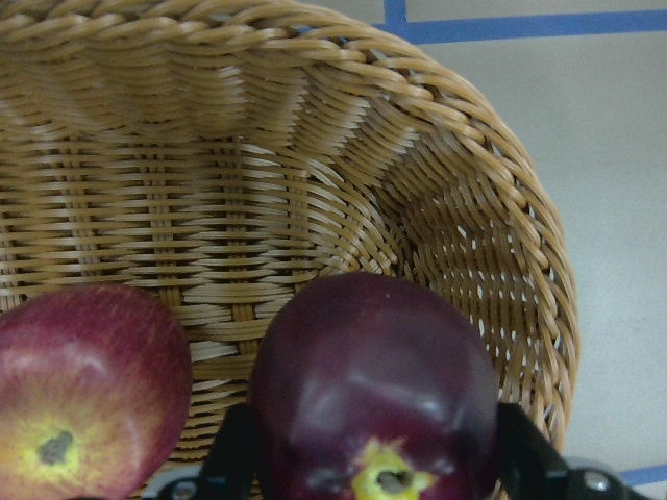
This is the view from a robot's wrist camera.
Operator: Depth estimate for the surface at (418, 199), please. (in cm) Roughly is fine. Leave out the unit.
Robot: 21
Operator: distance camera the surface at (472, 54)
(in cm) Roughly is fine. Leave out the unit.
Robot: 23
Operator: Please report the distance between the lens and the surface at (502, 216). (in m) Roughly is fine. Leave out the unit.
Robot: 0.17
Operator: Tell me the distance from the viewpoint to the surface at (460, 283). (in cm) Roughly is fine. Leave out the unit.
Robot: 21
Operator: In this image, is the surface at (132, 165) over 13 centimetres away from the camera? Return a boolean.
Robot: True
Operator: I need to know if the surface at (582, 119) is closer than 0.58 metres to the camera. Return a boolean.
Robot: True
